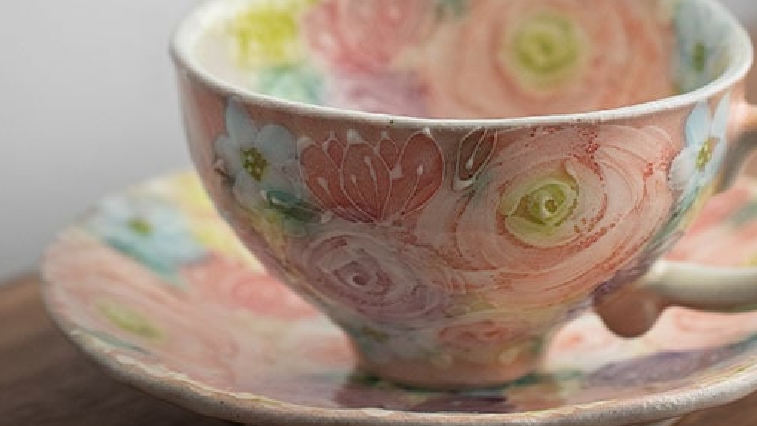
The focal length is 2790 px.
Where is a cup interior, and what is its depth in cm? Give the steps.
Position in the image: (463, 37)
Edge pixels: (178, 37), (748, 42)
Size in pixels = √((748 − 178)² + (42 − 37)²) = 570 px
Actual size ≈ 11.1 cm
Depth = focal length × actual size ÷ size in pixels = 2790 × 11.1 ÷ 570 = 54.3 cm
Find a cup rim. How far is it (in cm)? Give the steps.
Position in the image: (472, 122)
Edge pixels: (169, 46), (753, 51)
Size in pixels = √((753 − 169)² + (51 − 46)²) = 584 px
Actual size ≈ 10.2 cm
Depth = focal length × actual size ÷ size in pixels = 2790 × 10.2 ÷ 584 = 48.7 cm
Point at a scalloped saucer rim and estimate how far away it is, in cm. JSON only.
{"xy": [502, 425], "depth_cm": 46.0}
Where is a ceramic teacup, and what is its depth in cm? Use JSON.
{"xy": [487, 153], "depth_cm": 45.4}
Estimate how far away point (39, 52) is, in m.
0.64
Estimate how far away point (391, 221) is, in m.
0.46
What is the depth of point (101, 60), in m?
0.65
